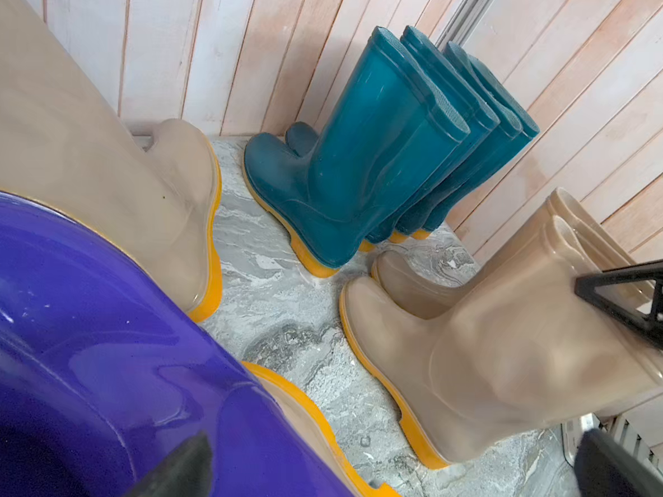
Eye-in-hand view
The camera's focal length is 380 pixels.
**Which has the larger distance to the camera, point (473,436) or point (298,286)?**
Point (298,286)

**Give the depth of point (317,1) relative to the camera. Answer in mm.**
541 mm

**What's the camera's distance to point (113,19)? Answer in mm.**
446 mm

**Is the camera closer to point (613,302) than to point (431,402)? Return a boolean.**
True

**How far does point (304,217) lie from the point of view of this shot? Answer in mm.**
498 mm

